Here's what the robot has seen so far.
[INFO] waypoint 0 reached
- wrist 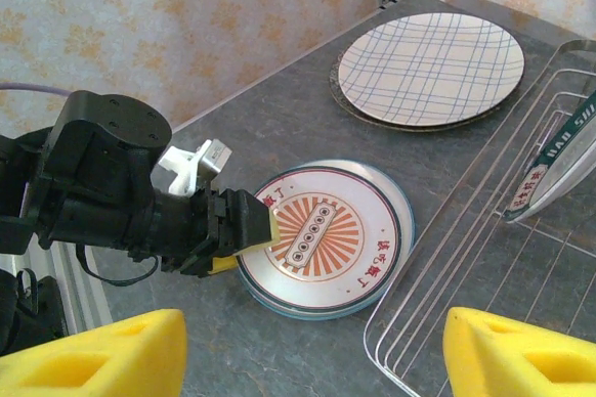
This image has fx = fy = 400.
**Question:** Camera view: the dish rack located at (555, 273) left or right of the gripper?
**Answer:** Pretty sure it's right.

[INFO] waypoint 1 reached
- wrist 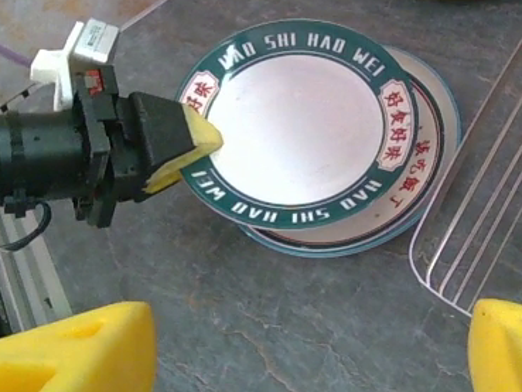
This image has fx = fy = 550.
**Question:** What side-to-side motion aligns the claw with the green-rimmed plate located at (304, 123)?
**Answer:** Should be 4 mm left.

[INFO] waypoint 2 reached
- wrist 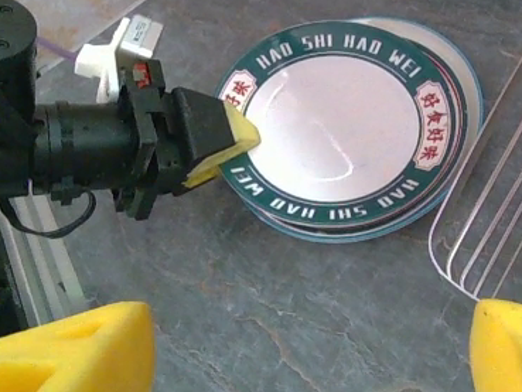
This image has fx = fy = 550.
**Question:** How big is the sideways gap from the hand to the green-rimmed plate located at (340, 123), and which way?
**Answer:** Around 22 mm right.

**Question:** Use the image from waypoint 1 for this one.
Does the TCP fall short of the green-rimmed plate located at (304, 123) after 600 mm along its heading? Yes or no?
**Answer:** no

